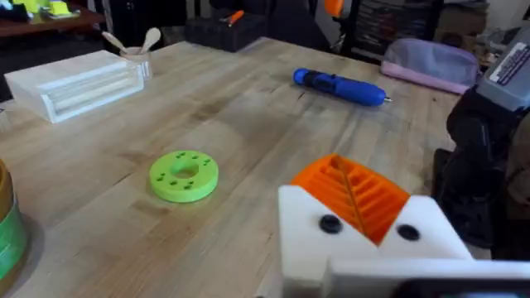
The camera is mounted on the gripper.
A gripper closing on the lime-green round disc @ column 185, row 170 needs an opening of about 8.7 cm.
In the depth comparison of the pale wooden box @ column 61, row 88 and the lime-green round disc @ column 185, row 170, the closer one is the lime-green round disc.
